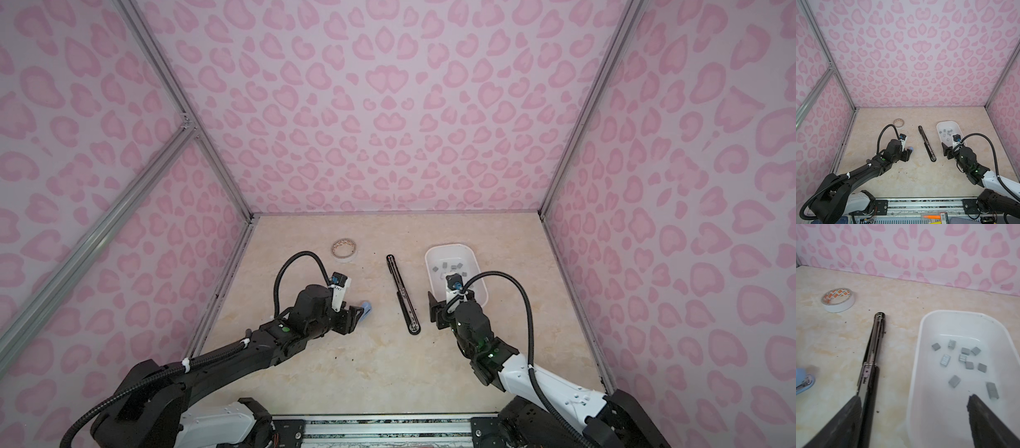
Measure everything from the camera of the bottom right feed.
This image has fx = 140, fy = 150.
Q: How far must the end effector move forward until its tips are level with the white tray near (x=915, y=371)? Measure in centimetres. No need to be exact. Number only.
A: 9
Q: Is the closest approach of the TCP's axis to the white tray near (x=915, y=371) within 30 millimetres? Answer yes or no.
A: No
